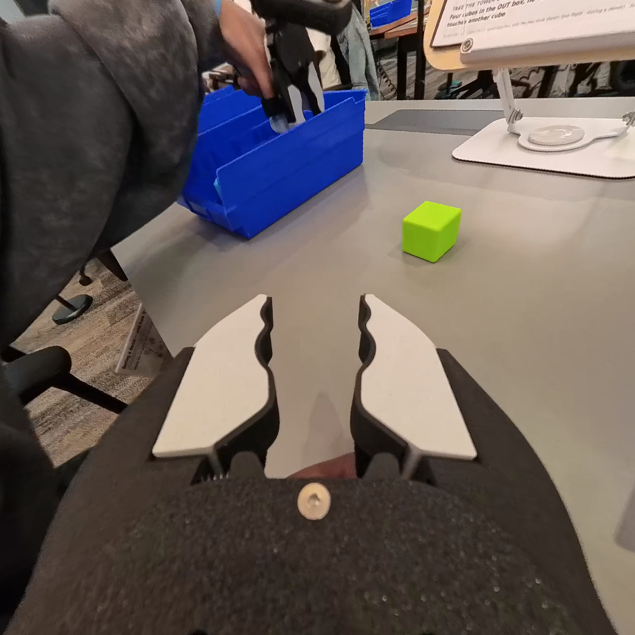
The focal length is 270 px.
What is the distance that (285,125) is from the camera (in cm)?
41.7

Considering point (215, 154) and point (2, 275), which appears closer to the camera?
point (2, 275)

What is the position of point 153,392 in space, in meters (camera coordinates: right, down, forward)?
(-0.046, 0.021, 0.075)

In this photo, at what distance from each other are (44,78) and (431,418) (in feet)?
1.37

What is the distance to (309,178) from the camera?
0.41m

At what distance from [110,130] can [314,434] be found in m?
0.38

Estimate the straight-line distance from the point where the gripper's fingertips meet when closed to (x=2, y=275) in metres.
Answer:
0.32

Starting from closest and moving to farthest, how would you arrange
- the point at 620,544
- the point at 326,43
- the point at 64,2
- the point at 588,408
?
1. the point at 620,544
2. the point at 588,408
3. the point at 64,2
4. the point at 326,43

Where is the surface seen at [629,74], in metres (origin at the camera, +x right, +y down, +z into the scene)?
(1.251, -0.975, 1.068)

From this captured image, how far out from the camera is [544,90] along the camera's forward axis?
72.57 inches

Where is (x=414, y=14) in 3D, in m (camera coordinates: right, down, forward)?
(0.796, -2.474, 2.177)

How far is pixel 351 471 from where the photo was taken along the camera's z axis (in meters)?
0.17

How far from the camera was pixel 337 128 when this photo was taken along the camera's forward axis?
0.40 metres

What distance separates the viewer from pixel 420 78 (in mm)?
1200

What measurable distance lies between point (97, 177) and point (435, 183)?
1.385 ft

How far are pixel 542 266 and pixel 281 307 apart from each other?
9.94 inches

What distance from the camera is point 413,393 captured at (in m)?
0.07

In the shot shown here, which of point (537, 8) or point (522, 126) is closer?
point (537, 8)

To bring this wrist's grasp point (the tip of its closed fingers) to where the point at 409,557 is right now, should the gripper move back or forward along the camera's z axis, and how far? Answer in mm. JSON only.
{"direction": "back", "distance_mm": 101}

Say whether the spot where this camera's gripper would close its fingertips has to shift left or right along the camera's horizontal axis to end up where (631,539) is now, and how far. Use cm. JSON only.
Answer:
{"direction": "right", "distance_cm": 15.2}

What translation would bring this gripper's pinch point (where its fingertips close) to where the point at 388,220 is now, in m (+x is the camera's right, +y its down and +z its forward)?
(0.093, -0.118, 0.206)

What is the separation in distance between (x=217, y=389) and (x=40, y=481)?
0.936ft

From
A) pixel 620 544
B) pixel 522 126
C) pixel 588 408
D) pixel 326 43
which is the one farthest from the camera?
pixel 326 43

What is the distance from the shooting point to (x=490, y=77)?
224.4 cm

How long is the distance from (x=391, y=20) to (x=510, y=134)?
2.82 meters

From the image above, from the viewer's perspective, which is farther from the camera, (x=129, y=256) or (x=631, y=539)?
(x=129, y=256)

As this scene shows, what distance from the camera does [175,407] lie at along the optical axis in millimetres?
71
